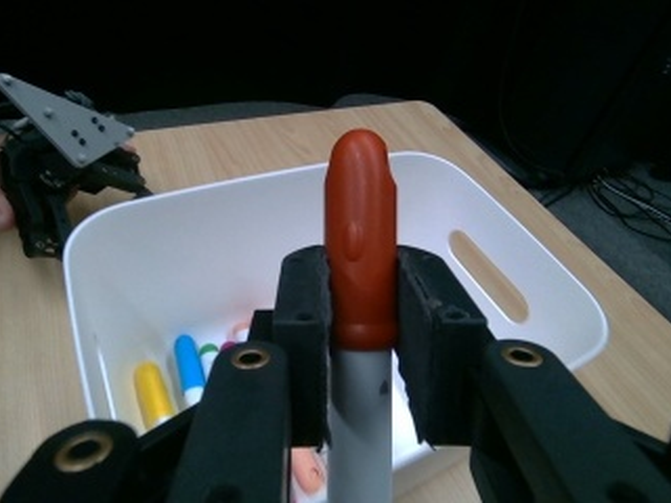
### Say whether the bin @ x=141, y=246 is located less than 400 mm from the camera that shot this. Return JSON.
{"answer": true}

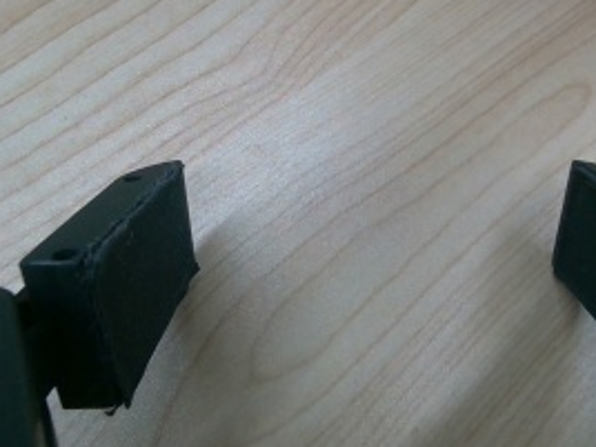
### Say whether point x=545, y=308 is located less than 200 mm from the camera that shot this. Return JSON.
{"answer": true}

